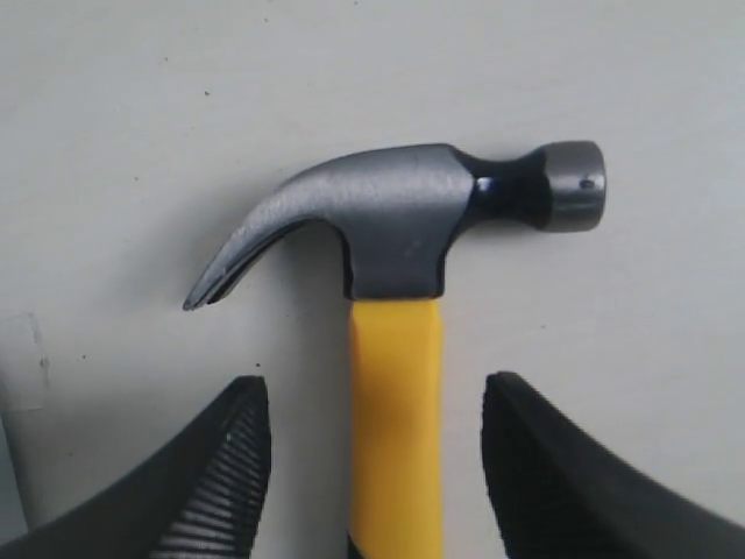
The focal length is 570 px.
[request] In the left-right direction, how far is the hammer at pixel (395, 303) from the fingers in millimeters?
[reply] My estimate is 5 mm to the right.
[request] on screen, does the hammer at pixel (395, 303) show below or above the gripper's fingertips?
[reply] In the photo, the hammer at pixel (395, 303) is above the gripper's fingertips.
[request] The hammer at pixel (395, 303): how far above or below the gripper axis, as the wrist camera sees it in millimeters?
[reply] About 10 mm up.
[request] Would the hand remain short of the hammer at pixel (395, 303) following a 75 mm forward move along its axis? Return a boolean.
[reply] False
